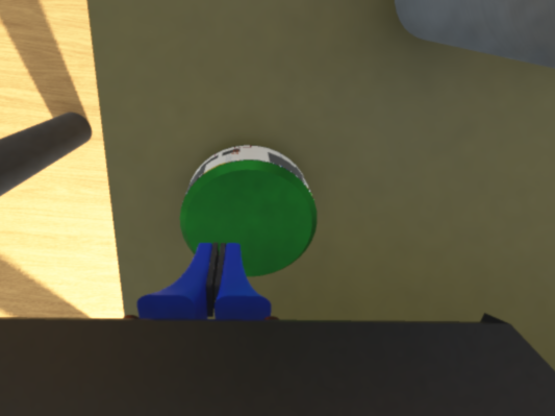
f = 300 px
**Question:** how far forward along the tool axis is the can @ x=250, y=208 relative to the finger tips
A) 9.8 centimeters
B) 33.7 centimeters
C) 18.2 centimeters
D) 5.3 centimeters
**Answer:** D) 5.3 centimeters

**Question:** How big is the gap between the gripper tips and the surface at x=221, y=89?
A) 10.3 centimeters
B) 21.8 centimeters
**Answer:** A) 10.3 centimeters

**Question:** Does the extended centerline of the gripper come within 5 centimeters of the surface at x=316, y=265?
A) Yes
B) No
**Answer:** B) No

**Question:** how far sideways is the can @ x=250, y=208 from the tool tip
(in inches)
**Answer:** 0.5 inches right

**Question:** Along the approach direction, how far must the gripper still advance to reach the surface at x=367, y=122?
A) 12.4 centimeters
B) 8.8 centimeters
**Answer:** B) 8.8 centimeters

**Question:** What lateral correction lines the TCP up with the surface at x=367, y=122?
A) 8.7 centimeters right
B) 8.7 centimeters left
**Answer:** A) 8.7 centimeters right

